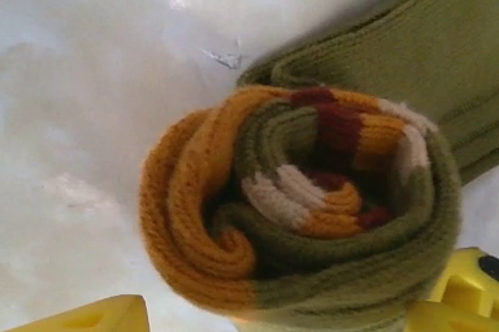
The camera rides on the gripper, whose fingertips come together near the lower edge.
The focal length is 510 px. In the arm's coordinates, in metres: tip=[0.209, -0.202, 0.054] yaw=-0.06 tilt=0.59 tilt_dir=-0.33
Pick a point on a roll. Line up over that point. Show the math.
Roll: pixel (307, 199)
Where the gripper would land: (181, 196)
Offset right in the image ≈ 0.007 m
Offset up in the image ≈ 0.025 m
Image right, in the arm's axes = (cos(yaw), sin(yaw)) = (cos(-0.06), sin(-0.06)) = (0.998, -0.060)
Image up, in the arm's axes = (-sin(yaw), cos(yaw)) = (0.060, 0.998)
Move = offset right · image right + offset up · image up = 0.007 · (0.998, -0.060) + 0.025 · (0.060, 0.998) = (0.008, 0.025) m
Target = tip + move = (0.209, -0.202) + (0.008, 0.025) = (0.217, -0.177) m
Distance to move = √(0.008² + 0.025²) = 0.026 m
Lined up before moving (within 0.02 m)? 0.026 ≥ 0.02, so no
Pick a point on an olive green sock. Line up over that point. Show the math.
Olive green sock: pixel (476, 43)
Where the gripper would land: (181, 196)
Offset right in the image ≈ 0.083 m
Offset up in the image ≈ 0.025 m
Image right, in the arm's axes = (cos(yaw), sin(yaw)) = (cos(-0.06), sin(-0.06)) = (0.998, -0.060)
Image up, in the arm's axes = (-sin(yaw), cos(yaw)) = (0.060, 0.998)
Move = offset right · image right + offset up · image up = 0.083 · (0.998, -0.060) + 0.025 · (0.060, 0.998) = (0.084, 0.020) m
Target = tip + move = (0.209, -0.202) + (0.084, 0.020) = (0.293, -0.182) m
Distance to move = √(0.084² + 0.020²) = 0.086 m
Lined up before moving (within 0.02 m)? 0.086 ≥ 0.02, so no
